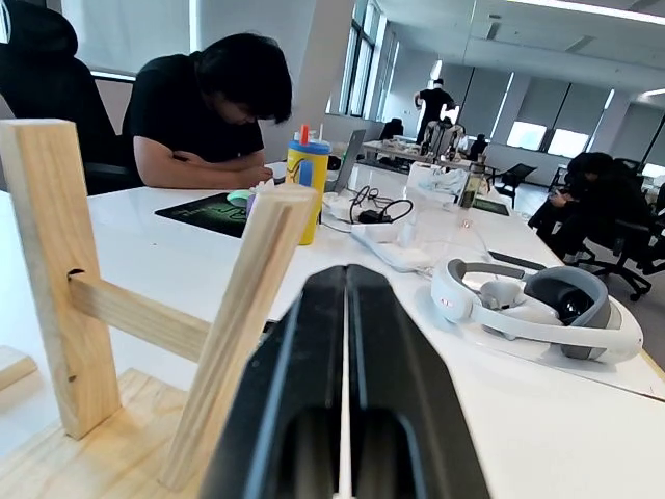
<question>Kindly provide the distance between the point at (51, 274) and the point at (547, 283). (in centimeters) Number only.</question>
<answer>66.2</answer>
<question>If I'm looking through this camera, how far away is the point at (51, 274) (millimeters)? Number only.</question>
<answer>203</answer>
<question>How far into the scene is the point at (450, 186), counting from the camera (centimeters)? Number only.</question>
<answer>158.5</answer>
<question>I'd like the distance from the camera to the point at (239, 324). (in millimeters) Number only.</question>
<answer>173</answer>
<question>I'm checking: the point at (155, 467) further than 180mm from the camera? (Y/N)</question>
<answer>Y</answer>
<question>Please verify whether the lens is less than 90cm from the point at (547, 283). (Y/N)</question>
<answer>Y</answer>
